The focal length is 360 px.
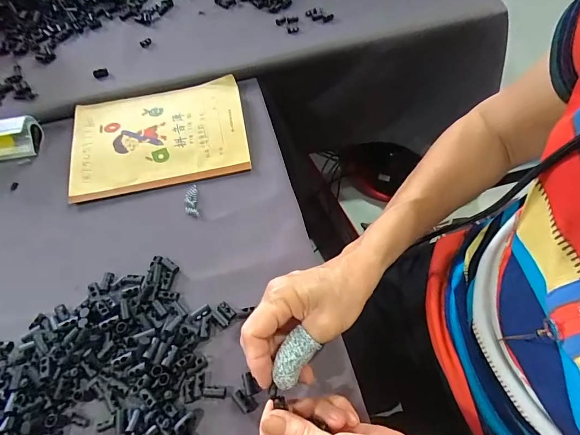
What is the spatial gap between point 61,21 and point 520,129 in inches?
25.32

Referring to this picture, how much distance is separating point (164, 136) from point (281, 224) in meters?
0.189

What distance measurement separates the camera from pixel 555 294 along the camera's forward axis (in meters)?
0.238

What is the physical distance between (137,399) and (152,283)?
9.9 cm

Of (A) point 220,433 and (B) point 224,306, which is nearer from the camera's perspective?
(A) point 220,433

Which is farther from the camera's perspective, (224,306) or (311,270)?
(224,306)

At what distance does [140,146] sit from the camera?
0.433m

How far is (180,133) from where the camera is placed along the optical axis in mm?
439

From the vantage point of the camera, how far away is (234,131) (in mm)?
438

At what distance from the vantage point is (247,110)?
1.532 ft

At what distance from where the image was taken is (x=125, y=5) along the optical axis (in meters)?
0.559

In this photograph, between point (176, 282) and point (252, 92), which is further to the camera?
point (252, 92)

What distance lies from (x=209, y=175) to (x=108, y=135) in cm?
14.3

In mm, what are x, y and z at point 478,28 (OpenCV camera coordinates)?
(280, -281, 518)

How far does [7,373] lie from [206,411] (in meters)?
0.176

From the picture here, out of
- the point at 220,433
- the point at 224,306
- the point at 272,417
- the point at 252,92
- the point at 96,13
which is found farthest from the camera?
the point at 96,13

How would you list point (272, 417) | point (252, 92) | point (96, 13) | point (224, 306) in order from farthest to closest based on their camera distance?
1. point (96, 13)
2. point (252, 92)
3. point (224, 306)
4. point (272, 417)

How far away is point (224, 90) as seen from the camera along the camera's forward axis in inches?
18.53

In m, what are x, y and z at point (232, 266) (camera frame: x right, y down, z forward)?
(-0.057, 0.049, 0.362)

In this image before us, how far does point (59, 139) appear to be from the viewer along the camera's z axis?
1.542 ft

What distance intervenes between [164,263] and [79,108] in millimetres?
260

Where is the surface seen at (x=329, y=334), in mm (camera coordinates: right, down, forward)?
(29, 85, 262)

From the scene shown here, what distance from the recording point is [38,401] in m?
0.304
